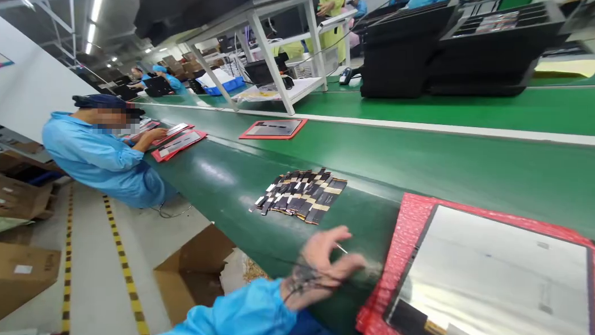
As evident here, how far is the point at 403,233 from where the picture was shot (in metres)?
0.316

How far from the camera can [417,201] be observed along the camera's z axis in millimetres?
352

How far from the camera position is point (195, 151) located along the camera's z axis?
0.807 metres

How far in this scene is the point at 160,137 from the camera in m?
1.033

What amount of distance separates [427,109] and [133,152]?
1.421 m

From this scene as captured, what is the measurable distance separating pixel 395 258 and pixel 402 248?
0.92 inches

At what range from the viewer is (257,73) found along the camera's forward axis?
938mm

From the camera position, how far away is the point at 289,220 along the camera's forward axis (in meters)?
0.416

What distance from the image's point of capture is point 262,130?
2.627 feet

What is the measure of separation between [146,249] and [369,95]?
1811mm

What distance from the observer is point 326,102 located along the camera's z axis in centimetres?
103.8

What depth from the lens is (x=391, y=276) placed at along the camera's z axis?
0.911 feet

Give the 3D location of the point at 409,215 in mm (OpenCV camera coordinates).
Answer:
(195, 110, 337)

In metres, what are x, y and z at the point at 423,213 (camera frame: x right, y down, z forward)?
(0.216, 0.105, 0.336)

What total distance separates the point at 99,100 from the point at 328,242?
4.422 feet

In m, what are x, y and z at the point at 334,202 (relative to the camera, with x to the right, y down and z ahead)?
(0.084, 0.108, 0.427)
